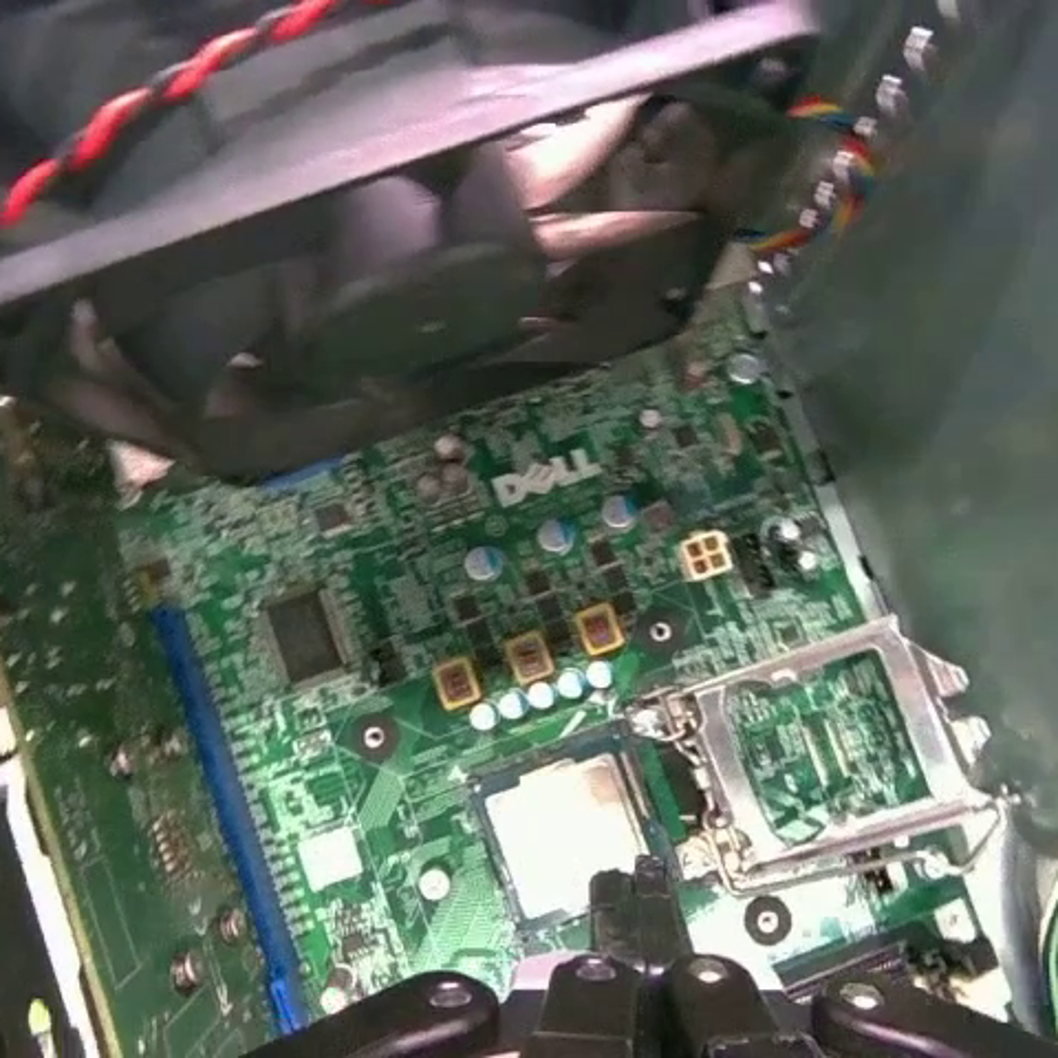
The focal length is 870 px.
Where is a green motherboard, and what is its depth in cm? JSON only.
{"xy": [428, 622], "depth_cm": 21.6}
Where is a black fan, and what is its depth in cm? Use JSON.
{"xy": [433, 208], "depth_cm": 10.6}
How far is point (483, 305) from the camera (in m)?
0.125
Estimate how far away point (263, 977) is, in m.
0.192
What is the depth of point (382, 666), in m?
0.212
